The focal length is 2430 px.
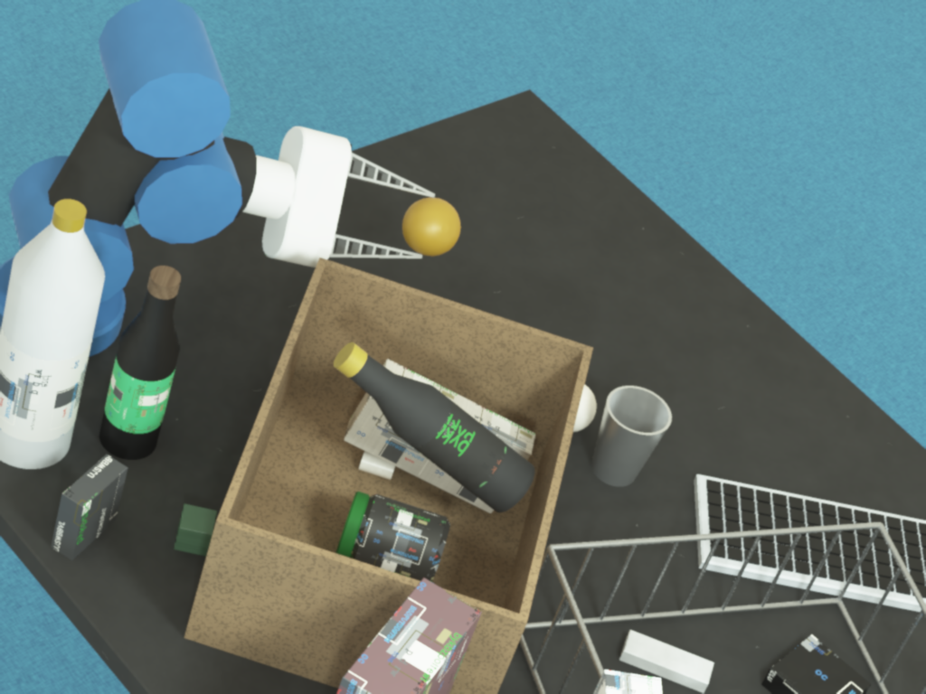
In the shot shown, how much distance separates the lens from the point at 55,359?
2.337 meters

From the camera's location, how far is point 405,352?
101.25 inches

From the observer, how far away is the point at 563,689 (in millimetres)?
2345

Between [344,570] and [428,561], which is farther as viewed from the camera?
[428,561]

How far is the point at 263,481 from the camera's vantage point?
8.218 ft

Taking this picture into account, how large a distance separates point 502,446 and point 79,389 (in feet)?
1.388

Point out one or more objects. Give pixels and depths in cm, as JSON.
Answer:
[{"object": "block", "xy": [666, 661], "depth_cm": 244.7}, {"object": "cup", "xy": [628, 434], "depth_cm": 256.8}]

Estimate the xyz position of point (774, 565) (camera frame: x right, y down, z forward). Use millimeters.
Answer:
(332, 233, 2585)

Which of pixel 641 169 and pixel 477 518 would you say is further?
pixel 641 169

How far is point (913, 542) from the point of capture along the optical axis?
2665 mm

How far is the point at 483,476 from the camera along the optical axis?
7.843 ft

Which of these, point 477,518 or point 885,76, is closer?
point 477,518

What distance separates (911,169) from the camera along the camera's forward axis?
4.649 metres

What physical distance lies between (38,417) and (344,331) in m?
0.354

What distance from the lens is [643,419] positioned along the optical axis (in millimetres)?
2634

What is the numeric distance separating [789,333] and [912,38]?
224.5cm

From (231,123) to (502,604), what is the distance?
76.04 inches

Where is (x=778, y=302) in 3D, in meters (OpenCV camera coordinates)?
(0.553, -0.079, 4.254)
